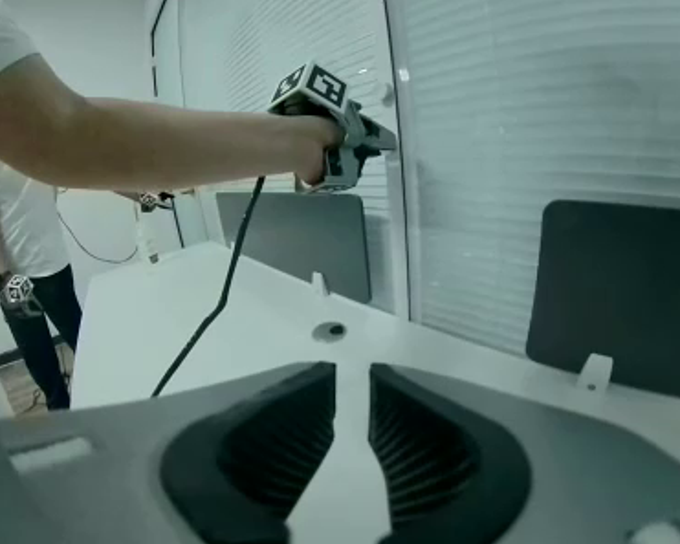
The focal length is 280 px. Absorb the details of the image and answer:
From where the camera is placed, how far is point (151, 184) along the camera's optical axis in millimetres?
223

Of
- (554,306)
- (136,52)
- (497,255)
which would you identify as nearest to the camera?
(554,306)

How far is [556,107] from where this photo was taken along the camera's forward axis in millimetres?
245

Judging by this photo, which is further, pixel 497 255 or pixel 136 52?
pixel 136 52

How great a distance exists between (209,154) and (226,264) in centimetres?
79.5

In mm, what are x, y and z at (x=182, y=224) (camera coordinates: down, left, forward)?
(-297, 1074, 1727)

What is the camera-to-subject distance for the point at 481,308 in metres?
0.425

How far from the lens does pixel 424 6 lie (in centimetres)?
29.5

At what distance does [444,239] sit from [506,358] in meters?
0.216

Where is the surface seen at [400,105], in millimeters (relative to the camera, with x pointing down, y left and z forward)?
(-272, -99, 395)

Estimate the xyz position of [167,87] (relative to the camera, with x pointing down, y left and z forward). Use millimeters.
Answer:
(-1071, 1062, 1287)

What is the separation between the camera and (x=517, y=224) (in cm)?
33.9

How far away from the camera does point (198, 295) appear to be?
29.37 inches

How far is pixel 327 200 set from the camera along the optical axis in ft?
1.844

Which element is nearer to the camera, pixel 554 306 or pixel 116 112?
pixel 116 112

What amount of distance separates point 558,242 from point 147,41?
2723 millimetres

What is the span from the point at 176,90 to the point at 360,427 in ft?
5.437

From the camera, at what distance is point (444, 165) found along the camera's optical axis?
15.24 inches

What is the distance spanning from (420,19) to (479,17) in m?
0.098

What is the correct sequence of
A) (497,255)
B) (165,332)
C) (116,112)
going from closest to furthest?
(116,112) → (497,255) → (165,332)

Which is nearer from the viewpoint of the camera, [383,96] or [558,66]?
[558,66]

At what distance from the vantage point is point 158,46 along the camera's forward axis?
1.322 metres

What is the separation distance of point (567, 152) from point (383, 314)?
430 mm
